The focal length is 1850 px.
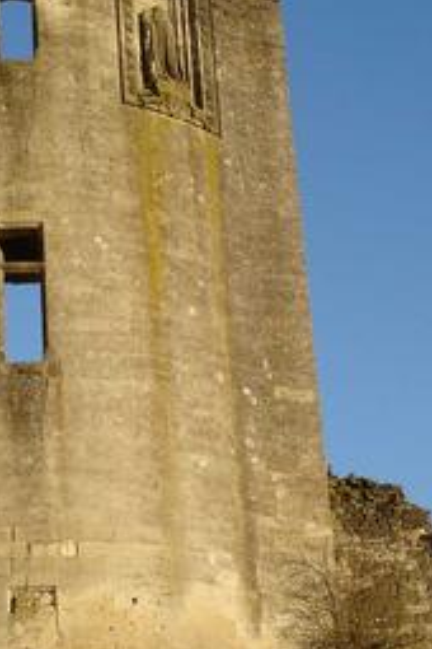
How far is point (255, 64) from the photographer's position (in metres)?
20.3

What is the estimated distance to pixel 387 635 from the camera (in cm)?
1793

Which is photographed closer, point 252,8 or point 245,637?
point 245,637

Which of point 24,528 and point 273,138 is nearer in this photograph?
point 24,528

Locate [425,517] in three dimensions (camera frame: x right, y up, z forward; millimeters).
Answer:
(2099, -1937, 18631)

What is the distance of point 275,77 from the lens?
20410 mm

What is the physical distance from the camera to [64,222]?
17.7 m

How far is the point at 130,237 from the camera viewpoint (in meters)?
17.9

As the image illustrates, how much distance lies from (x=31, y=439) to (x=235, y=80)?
524 cm

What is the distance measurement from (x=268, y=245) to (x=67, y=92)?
2.69m

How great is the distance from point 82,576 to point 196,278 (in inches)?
137

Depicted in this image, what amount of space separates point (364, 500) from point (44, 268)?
4066mm

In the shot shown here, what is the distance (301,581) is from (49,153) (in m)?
4.80

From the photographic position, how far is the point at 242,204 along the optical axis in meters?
19.3

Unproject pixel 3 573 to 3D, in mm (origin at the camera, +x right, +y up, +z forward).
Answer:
(-1873, -2199, 16237)

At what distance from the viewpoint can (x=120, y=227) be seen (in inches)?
706

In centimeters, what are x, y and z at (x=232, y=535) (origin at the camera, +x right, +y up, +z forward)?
(15, -198, 1735)

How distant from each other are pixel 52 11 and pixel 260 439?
4.78m

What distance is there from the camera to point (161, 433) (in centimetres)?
1720

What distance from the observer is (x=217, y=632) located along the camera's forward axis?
16725 millimetres

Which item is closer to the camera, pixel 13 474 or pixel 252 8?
pixel 13 474
